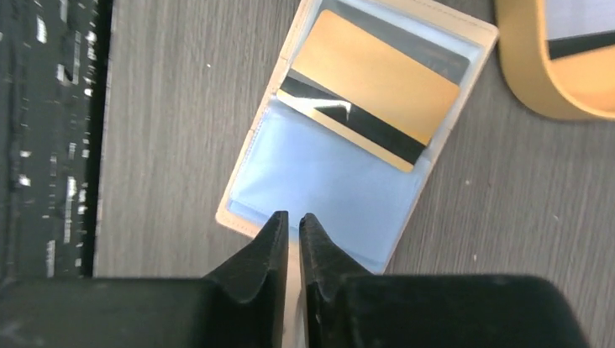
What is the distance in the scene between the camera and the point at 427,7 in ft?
0.650

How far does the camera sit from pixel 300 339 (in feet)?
0.725

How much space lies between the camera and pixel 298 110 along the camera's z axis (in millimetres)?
199

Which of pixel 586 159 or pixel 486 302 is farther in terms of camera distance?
pixel 586 159

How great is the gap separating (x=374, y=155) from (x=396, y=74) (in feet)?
0.147

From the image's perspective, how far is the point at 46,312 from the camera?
0.032 metres

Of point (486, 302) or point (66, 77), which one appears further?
point (66, 77)

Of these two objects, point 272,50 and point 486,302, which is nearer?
point 486,302

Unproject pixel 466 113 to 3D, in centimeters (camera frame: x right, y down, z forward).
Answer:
(9.0, -3.4, 20.6)

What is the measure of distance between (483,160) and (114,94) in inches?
8.47

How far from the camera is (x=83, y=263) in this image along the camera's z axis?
0.217 meters

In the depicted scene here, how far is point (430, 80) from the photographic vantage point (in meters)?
0.197

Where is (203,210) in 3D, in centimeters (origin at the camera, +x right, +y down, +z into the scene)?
(-6.1, 2.2, 21.3)

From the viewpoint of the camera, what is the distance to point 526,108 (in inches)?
8.08

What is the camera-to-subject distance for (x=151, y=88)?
20.6 cm

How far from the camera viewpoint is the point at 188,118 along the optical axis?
20.8 cm

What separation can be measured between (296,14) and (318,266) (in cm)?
15.4

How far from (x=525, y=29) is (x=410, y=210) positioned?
0.340 ft

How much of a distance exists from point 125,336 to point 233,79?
189 mm

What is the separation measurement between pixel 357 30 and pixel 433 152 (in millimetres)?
79

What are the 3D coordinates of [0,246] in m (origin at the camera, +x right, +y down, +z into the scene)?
(-0.187, 0.044, 0.214)
